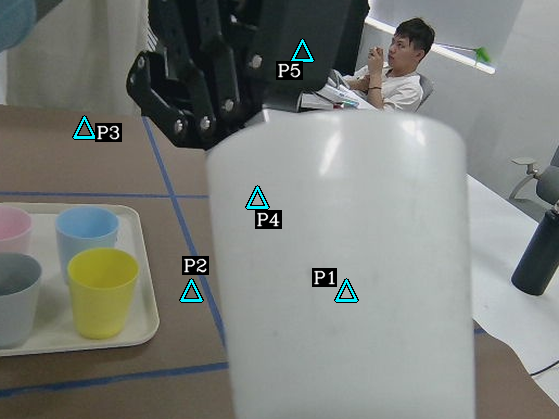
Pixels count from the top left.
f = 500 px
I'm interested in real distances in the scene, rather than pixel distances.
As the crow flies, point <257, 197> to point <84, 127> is 106.3 cm.
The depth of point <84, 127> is 108.9 cm.
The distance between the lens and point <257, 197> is 12.8 cm.
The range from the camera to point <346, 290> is 12.1 cm.
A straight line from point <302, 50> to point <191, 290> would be 56.3 cm long.
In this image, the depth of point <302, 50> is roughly 17.1 cm.
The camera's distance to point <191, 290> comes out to 69.4 cm.
